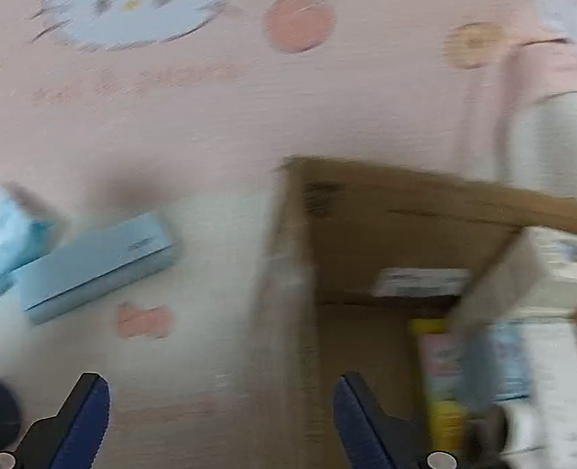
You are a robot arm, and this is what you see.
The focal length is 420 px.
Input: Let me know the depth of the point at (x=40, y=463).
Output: approx. 64 mm
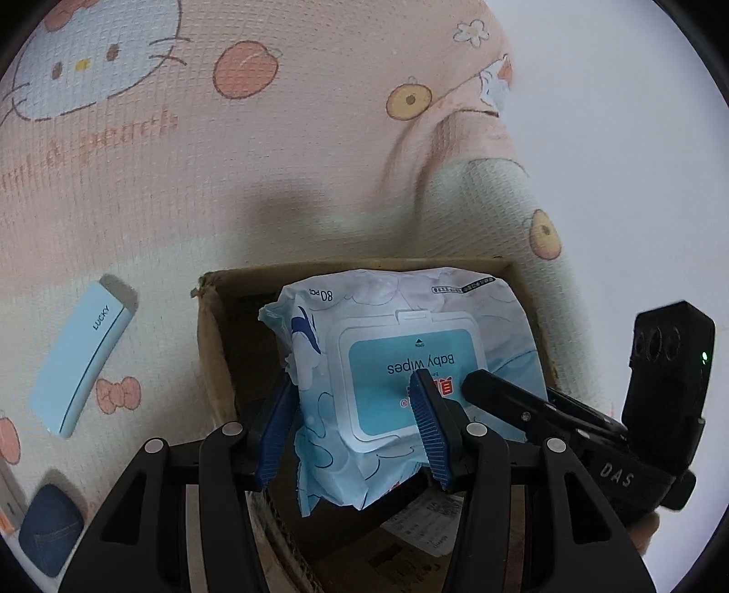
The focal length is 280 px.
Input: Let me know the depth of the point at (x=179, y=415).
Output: approx. 211 mm
